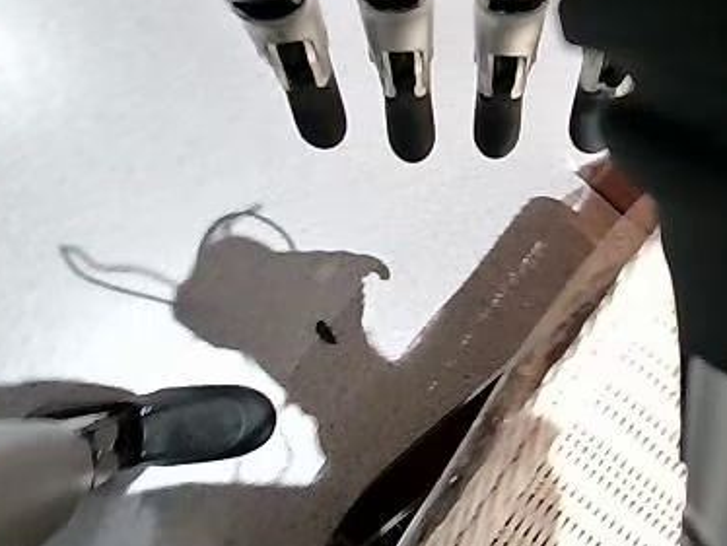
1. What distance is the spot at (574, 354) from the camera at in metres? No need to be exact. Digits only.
0.23
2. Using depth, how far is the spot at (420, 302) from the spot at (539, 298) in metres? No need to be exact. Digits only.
0.13
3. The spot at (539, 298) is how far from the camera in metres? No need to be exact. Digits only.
0.62
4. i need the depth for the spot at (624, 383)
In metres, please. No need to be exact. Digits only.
0.27
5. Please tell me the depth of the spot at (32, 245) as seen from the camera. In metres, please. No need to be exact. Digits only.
0.54
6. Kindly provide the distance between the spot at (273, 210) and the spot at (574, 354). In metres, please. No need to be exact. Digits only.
0.40
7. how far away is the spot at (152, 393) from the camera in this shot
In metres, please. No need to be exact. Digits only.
0.54
